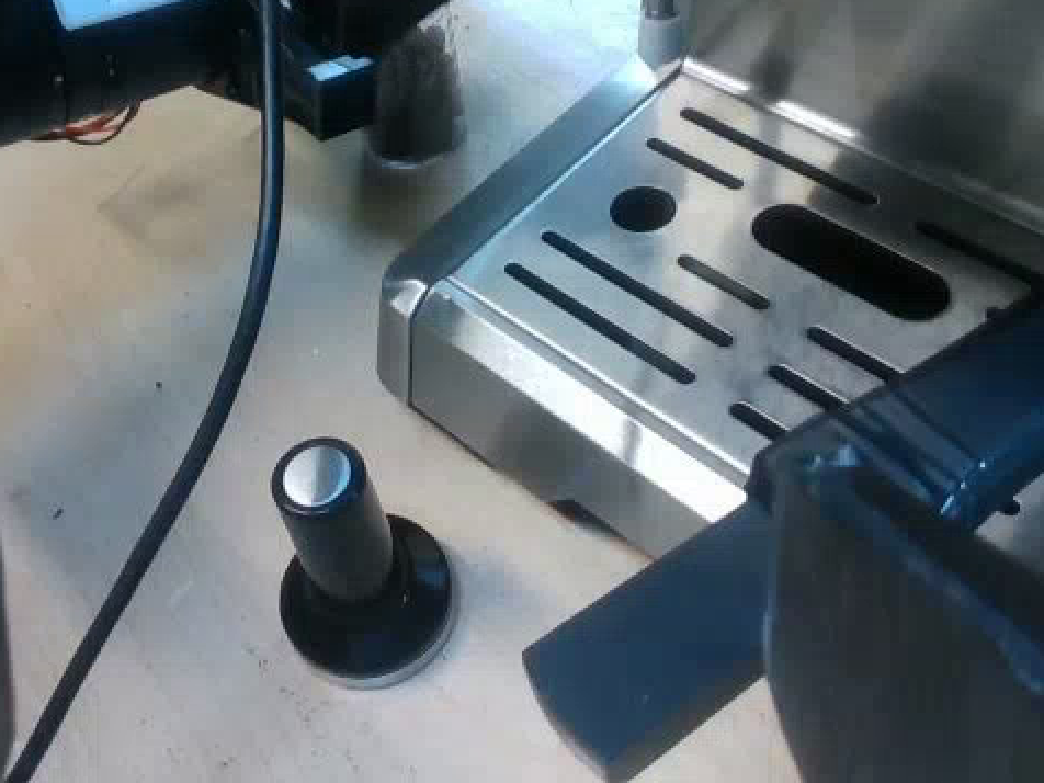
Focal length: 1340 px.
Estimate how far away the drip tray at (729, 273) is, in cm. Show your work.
True size: about 14.1 cm
Opposite edges: (483, 453), (881, 161)
Size in pixels = sqrt((881 - 483)^2 + (453 - 161)^2) = 494 px
Distance from the camera = focal length * true size / size in pixels = 1340 * 14.1 / 494 = 38.2 cm
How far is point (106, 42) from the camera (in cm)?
37.4
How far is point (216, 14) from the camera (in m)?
0.39
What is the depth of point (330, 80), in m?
0.37
